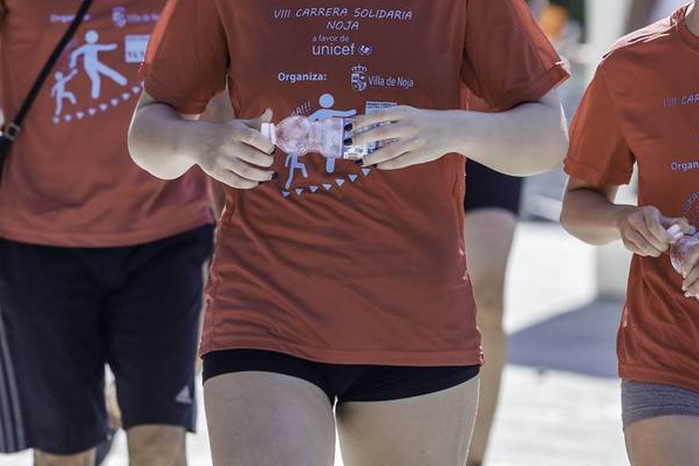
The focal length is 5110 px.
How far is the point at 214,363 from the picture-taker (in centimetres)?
869

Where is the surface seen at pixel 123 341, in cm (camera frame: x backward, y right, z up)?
(-1116, -49, -24)

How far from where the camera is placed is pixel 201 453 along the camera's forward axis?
18112mm

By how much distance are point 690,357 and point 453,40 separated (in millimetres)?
757

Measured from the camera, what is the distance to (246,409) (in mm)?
8499

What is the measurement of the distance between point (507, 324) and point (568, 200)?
618 inches

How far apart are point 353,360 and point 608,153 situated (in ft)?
3.36

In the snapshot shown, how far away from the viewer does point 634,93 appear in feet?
30.7

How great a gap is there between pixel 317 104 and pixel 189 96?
41 cm

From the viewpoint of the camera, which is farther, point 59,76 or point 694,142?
point 59,76

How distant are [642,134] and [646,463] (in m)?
0.66

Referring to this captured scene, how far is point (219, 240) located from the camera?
900 cm

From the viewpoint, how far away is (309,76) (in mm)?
8599

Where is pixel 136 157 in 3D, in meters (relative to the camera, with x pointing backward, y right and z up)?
(-8.81, -0.37, 0.13)

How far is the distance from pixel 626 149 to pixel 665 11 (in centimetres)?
762

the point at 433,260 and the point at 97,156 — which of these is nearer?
the point at 433,260

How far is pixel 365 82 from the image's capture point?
28.2 feet

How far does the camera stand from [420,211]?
8.75 metres

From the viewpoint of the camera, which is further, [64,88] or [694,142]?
[64,88]

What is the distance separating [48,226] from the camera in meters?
11.0

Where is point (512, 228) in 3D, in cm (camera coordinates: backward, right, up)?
(-1479, 47, 1)
